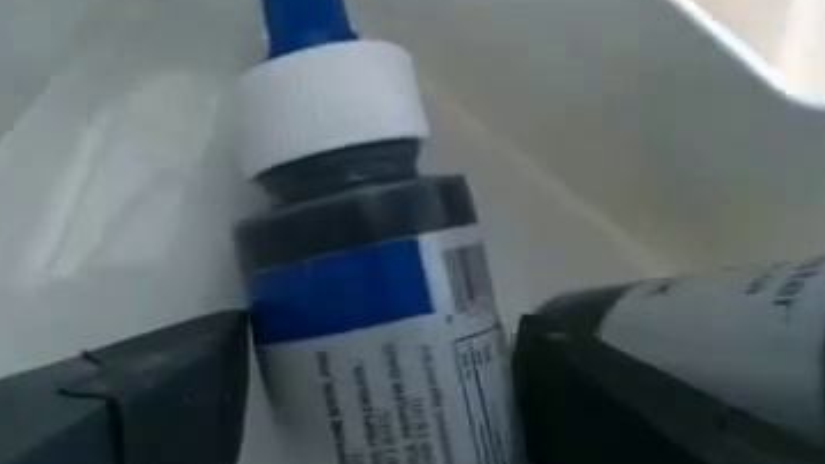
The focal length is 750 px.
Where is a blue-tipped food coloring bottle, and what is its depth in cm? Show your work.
Location: (366, 341)
Endpoints: (246, 299), (483, 251)
Apparent span = √((483 − 246)² + (299 − 251)²) = 242 px
Real span ≈ 3.2 cm
Distance from the camera = focal length × real span / apparent span = 750 × 3.2 / 242 = 9.9 cm
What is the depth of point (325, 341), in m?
0.094
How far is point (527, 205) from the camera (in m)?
0.133
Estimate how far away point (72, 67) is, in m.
0.114
